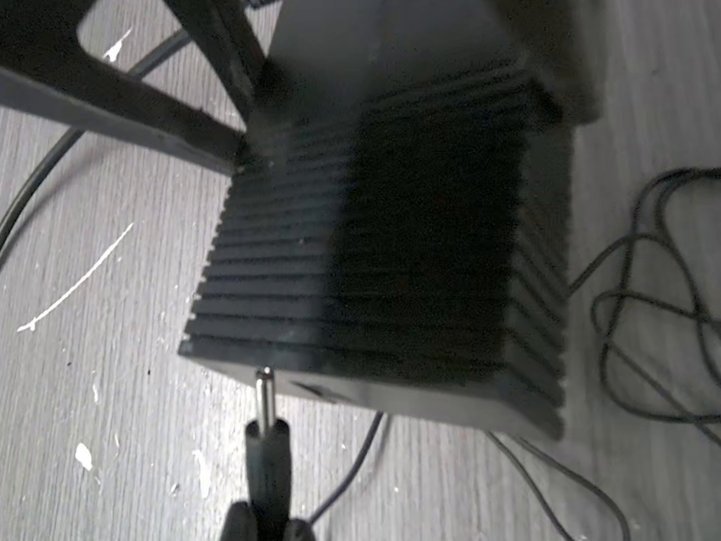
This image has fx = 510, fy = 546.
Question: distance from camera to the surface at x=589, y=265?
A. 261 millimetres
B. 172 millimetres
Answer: B

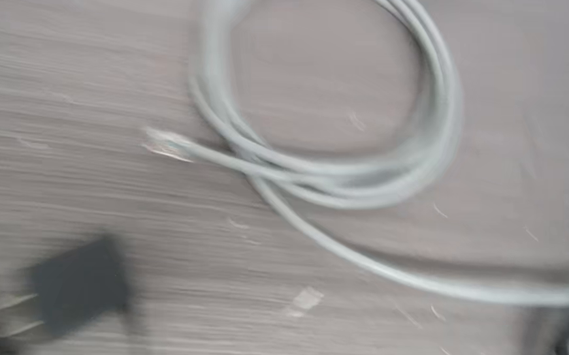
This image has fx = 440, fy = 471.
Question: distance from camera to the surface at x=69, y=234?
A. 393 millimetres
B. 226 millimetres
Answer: B

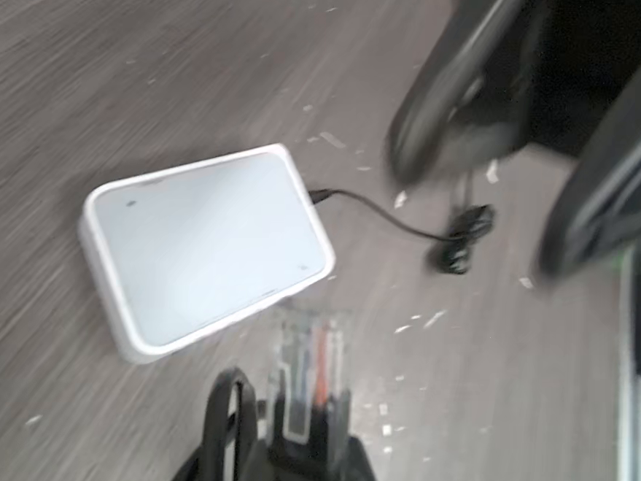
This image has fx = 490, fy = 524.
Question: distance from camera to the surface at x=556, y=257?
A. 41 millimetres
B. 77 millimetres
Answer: B

